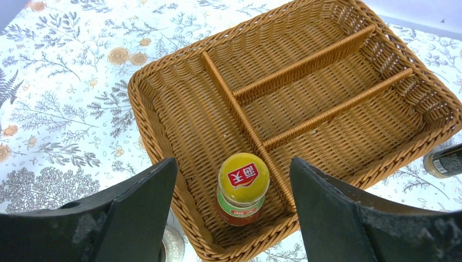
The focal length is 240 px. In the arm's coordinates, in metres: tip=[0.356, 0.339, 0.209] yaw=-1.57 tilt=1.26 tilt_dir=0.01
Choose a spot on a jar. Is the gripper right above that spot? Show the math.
Jar: pixel (244, 172)
Going straight down, the gripper lands at: (232, 164)
Gap right in the picture ≈ 0.008 m
Gap up in the picture ≈ -0.005 m
Picture right, in the arm's axes = (cos(yaw), sin(yaw)) = (cos(-1.57), sin(-1.57)) = (0.001, -1.000)
Picture up, in the arm's axes = (-sin(yaw), cos(yaw)) = (1.000, 0.001)
Move = gap right × picture right + gap up × picture up = 0.008 × (0.001, -1.000) + (-0.005) × (1.000, 0.001) = (-0.005, -0.008) m
Target = tip + move = (0.356, 0.339) + (-0.005, -0.008) = (0.351, 0.331) m
Length of the move = √((-0.005)² + (-0.008)²) = 0.009 m
Lined up (within 0.02 m)? 0.009 < 0.02, so yes
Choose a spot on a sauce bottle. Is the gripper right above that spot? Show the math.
Sauce bottle: pixel (443, 161)
Going straight down, the gripper lands at: (232, 164)
Gap right in the picture ≈ 0.284 m
Gap up in the picture ≈ 0.047 m
Picture right, in the arm's axes = (cos(yaw), sin(yaw)) = (cos(-1.57), sin(-1.57)) = (0.001, -1.000)
Picture up, in the arm's axes = (-sin(yaw), cos(yaw)) = (1.000, 0.001)
Move = gap right × picture right + gap up × picture up = 0.284 × (0.001, -1.000) + 0.047 × (1.000, 0.001) = (0.047, -0.284) m
Target = tip + move = (0.356, 0.339) + (0.047, -0.284) = (0.403, 0.055) m
Length of the move = √(0.047² + (-0.284)²) = 0.288 m
Lined up (within 0.02 m)? 0.288 ≥ 0.02, so no
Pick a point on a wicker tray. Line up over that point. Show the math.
Wicker tray: pixel (303, 84)
Going straight down, the gripper lands at: (232, 164)
Gap right in the picture ≈ 0.112 m
Gap up in the picture ≈ 0.185 m
Picture right, in the arm's axes = (cos(yaw), sin(yaw)) = (cos(-1.57), sin(-1.57)) = (0.001, -1.000)
Picture up, in the arm's axes = (-sin(yaw), cos(yaw)) = (1.000, 0.001)
Move = gap right × picture right + gap up × picture up = 0.112 × (0.001, -1.000) + 0.185 × (1.000, 0.001) = (0.185, -0.112) m
Target = tip + move = (0.356, 0.339) + (0.185, -0.112) = (0.541, 0.227) m
Length of the move = √(0.185² + (-0.112)²) = 0.216 m
Lined up already (within 0.02 m)? 0.216 ≥ 0.02, so no
